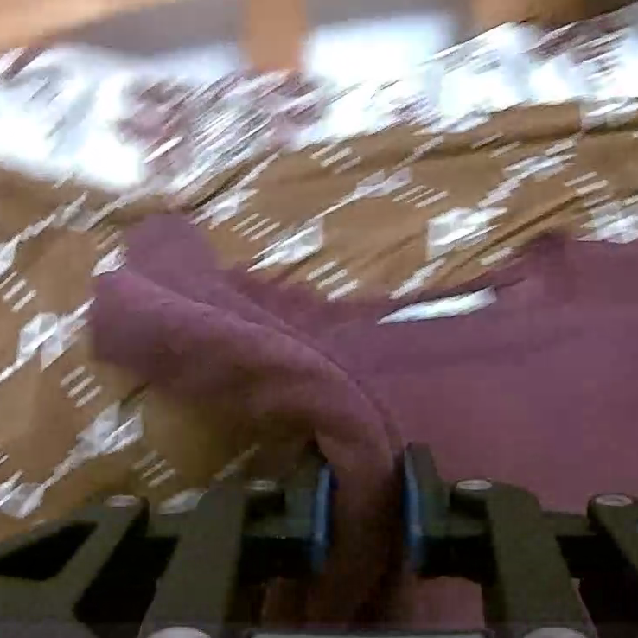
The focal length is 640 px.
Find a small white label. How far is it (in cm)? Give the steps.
Position in the image: (455, 305)
Edge pixels: (378, 321), (495, 297)
Apparent size = √((495 − 378)² + (321 − 297)²) = 119 px
Real size ≈ 6.5 cm
Depth = focal length × real size ÷ apparent size = 640 × 6.5 ÷ 119 = 35.0 cm
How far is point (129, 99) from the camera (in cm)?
44.3
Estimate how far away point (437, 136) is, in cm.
39.7
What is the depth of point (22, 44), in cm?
41.4
